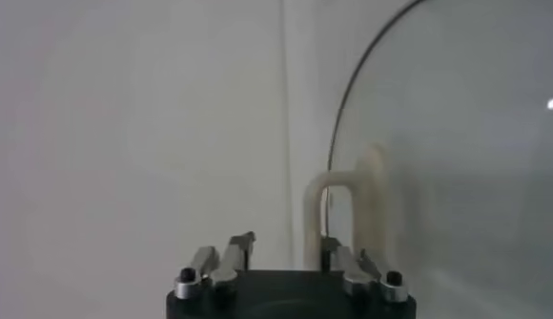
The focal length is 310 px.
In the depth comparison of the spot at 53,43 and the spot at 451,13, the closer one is the spot at 451,13.
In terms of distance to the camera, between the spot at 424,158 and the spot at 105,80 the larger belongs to the spot at 105,80.
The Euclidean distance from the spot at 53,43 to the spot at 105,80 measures 0.09 m.
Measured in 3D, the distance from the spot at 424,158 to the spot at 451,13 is 0.08 m.
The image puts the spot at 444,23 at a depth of 0.18 m.
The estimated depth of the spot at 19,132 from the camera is 0.47 m.
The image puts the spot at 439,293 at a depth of 0.19 m.
